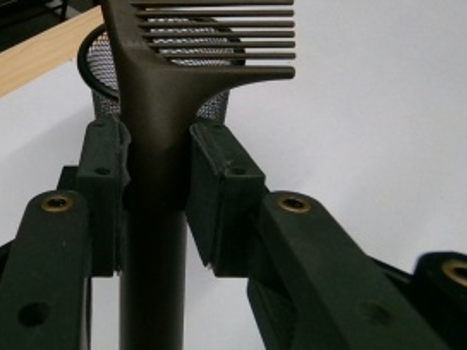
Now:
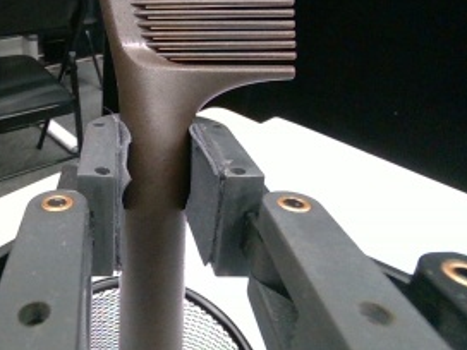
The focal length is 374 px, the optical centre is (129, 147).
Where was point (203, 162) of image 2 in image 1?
on the gripper
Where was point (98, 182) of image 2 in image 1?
on the gripper
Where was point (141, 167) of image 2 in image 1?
moved
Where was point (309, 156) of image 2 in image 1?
out of view
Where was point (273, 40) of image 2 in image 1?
moved
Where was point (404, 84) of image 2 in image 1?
out of view
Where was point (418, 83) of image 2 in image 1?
out of view
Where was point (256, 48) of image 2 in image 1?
moved
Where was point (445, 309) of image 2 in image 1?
on the gripper
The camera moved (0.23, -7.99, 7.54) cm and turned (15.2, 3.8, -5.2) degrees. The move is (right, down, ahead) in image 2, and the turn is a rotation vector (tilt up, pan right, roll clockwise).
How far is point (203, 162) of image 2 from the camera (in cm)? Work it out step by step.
Match in image 1: it moves with the camera, so can't triangulate
Depth by eye ≈ 9.0 cm
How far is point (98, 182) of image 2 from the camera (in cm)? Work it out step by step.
Match in image 1: it moves with the camera, so can't triangulate
Depth by eye ≈ 7.8 cm
